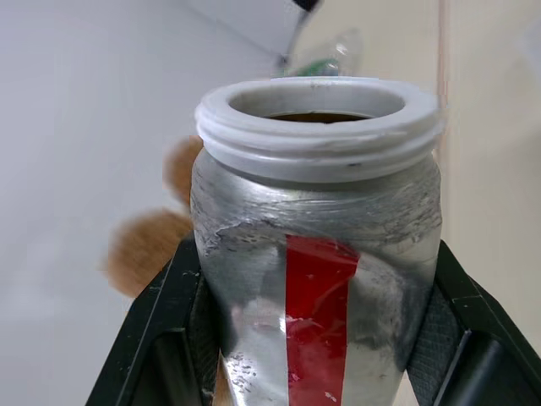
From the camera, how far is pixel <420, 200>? 58mm.
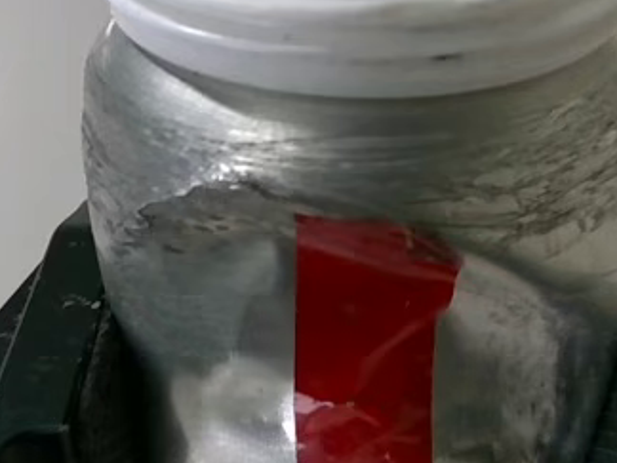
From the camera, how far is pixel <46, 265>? 71mm.
